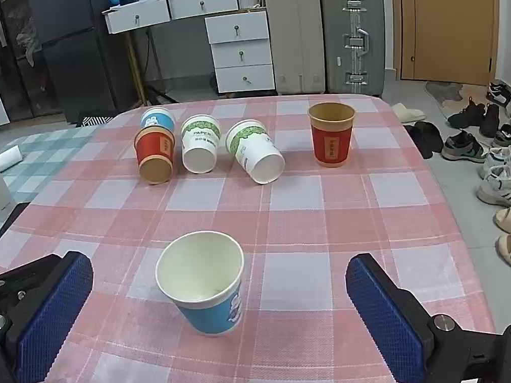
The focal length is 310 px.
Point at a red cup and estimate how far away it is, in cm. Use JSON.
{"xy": [338, 140], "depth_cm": 43.5}
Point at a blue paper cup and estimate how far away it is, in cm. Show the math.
Position in the image: (155, 115)
Endpoints: (141, 116), (174, 121)
Apparent size = sqrt((174 - 141)^2 + (121 - 116)^2) = 33 px
Real size ≈ 6.7 cm
Depth = focal length * real size / apparent size = 310 * 6.7 / 33 = 62.9 cm
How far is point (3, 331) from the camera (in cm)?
6.0
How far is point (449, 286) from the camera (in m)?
0.249
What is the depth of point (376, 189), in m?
0.404
